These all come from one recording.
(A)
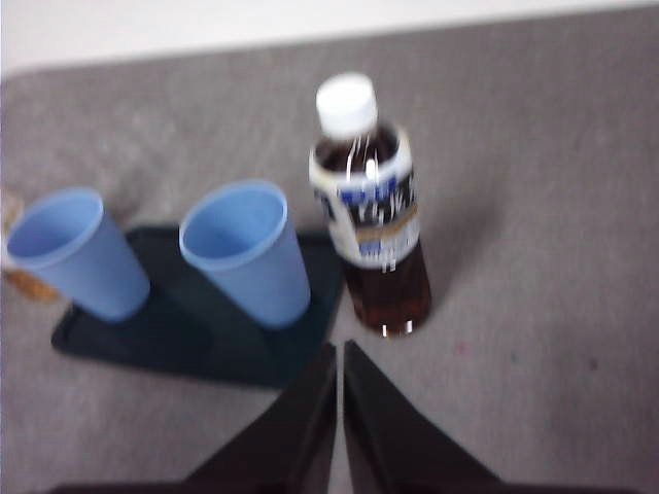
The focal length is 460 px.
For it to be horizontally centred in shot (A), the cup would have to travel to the right.
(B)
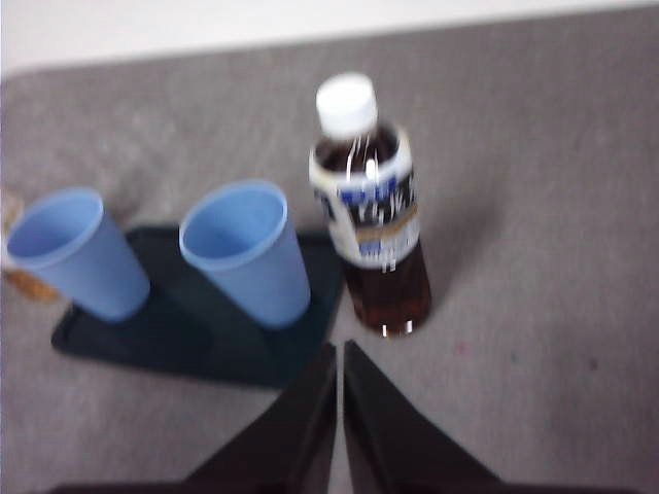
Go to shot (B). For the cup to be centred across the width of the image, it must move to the right.
